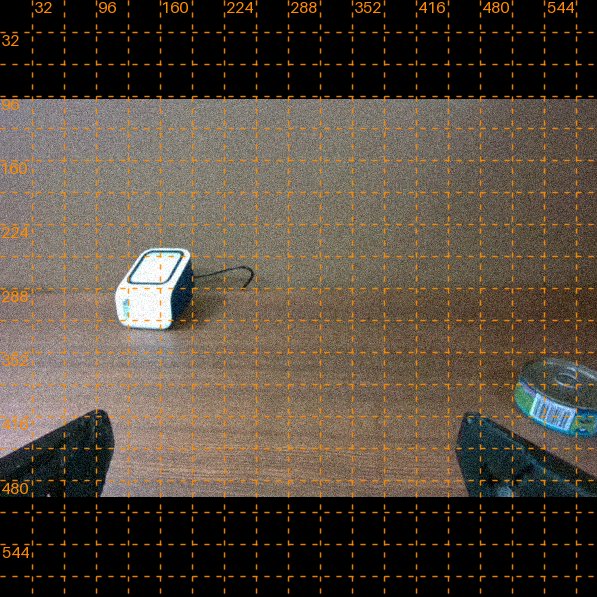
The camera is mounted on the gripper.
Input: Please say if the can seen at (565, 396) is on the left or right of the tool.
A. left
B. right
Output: B
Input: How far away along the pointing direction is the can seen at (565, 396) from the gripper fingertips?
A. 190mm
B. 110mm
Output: A
